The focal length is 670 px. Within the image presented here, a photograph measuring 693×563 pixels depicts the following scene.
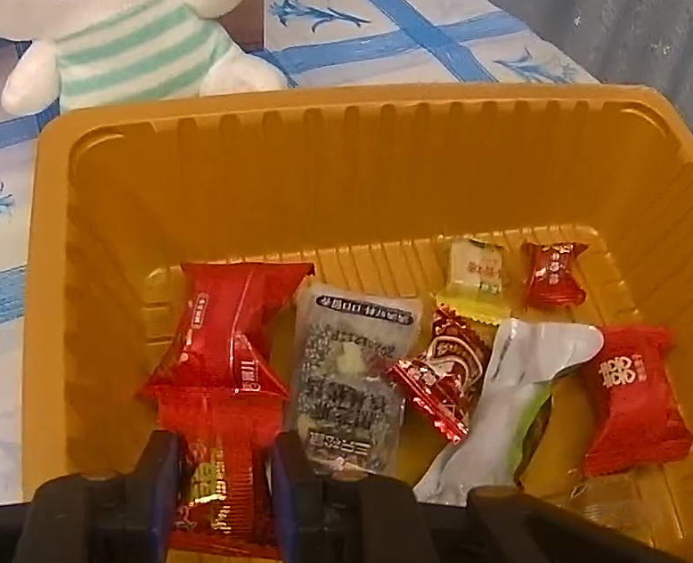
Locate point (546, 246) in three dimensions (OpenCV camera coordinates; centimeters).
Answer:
(8.7, -1.5, 28.0)

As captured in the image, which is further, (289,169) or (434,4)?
(434,4)

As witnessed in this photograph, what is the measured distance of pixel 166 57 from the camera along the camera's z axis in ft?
0.847

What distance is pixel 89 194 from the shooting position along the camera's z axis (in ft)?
0.714

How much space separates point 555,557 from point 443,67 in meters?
0.348

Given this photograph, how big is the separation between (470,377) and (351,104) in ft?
0.355

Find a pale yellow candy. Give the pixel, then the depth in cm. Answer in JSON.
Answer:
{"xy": [474, 265], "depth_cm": 27.2}

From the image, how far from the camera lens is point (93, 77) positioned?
253mm

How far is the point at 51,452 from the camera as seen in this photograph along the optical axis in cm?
14.9

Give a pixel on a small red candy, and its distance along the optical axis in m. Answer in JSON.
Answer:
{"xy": [554, 274], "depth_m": 0.271}

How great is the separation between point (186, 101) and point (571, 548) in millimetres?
201

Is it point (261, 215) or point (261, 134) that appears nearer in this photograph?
point (261, 134)

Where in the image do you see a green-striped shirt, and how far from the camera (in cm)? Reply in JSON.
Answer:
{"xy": [145, 54], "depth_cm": 25.4}

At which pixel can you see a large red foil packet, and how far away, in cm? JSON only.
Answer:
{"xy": [229, 328], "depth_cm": 21.6}

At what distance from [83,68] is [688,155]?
0.860 ft

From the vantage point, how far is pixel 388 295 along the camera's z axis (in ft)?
0.894

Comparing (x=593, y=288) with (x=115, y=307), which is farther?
(x=593, y=288)

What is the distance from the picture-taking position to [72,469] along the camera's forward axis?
0.151m

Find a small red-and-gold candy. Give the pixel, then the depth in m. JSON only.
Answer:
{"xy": [438, 381], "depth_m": 0.226}

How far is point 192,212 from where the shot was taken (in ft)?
0.827

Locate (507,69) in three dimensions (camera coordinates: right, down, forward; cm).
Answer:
(10.5, -13.2, 39.9)

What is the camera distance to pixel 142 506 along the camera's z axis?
0.096 metres
